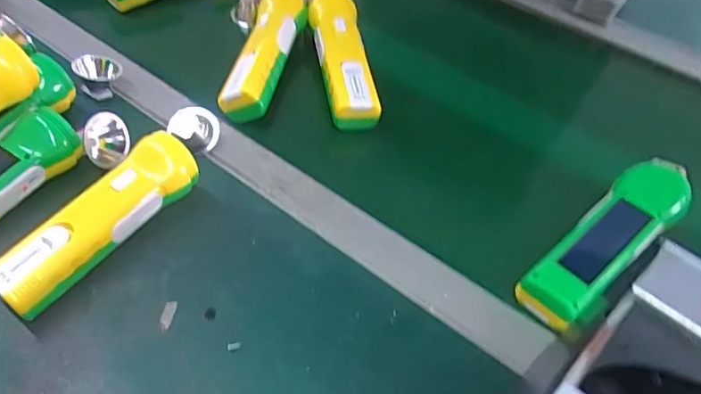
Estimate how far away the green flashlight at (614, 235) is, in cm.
41.6
